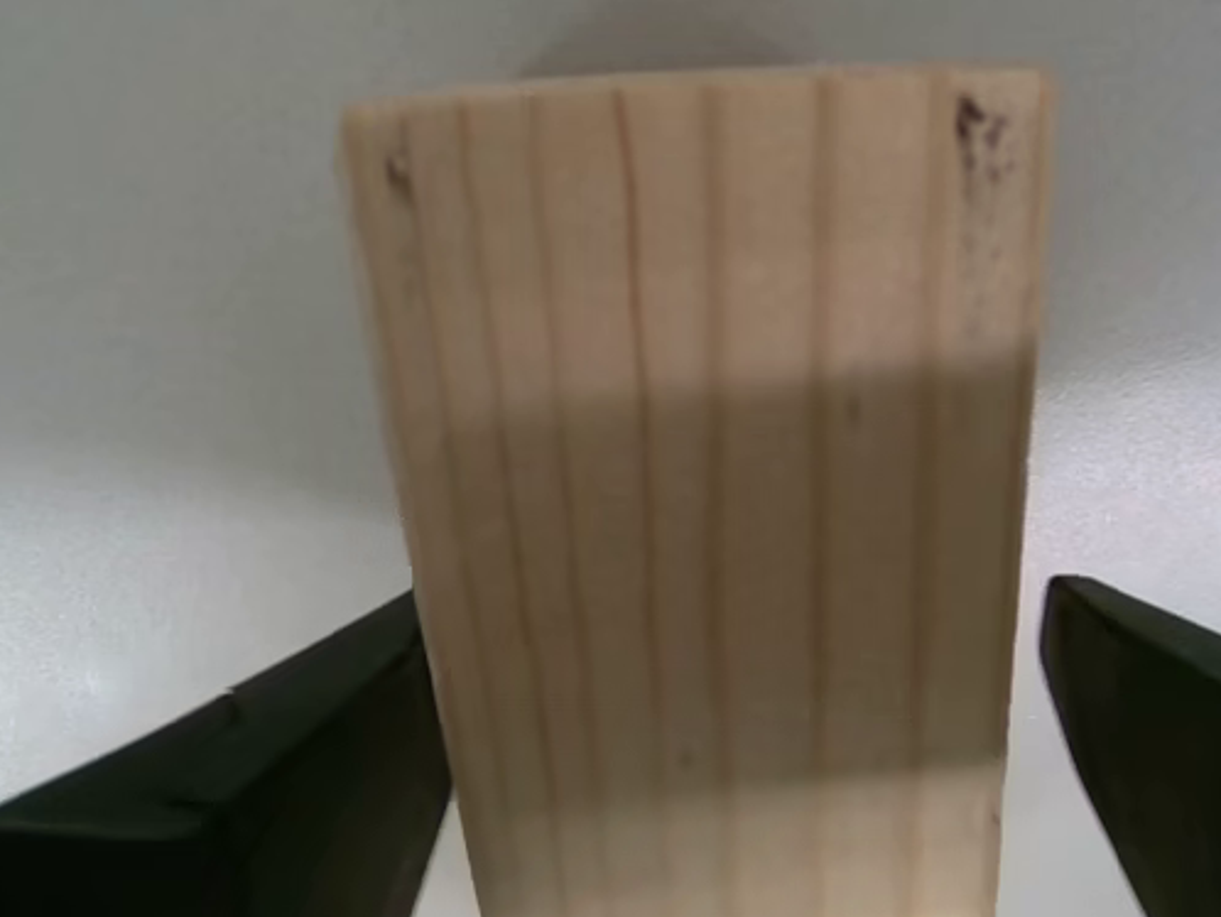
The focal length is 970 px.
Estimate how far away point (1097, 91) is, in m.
0.10
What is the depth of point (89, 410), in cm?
11.3
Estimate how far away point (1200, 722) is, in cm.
7.9
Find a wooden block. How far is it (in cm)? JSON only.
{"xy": [709, 319], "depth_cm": 5.0}
